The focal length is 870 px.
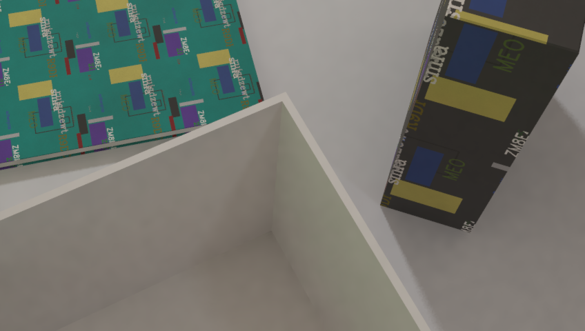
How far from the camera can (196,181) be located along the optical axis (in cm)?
46.7

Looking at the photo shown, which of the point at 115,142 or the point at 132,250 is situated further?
the point at 115,142

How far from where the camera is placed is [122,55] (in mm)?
636

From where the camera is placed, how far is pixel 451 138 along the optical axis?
501 mm

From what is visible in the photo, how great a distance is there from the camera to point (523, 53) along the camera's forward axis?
0.417m

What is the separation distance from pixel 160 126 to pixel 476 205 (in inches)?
8.81

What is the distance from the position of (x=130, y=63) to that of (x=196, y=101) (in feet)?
0.192

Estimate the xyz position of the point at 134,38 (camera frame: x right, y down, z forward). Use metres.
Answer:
(-0.117, -0.094, 0.643)

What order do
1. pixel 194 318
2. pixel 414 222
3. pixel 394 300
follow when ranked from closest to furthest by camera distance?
pixel 394 300 < pixel 194 318 < pixel 414 222

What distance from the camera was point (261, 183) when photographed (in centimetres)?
51.2

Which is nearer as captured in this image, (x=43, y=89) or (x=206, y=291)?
(x=206, y=291)

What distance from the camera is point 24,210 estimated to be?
0.404 meters

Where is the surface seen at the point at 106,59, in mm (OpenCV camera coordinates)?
(-136, -77, 633)

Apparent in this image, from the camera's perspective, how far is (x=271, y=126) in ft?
1.496

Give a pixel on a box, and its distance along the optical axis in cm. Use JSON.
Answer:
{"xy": [479, 102], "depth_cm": 46.2}

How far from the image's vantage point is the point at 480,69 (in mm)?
438

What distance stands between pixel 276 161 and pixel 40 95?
0.213 meters

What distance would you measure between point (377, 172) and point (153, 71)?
0.178 meters
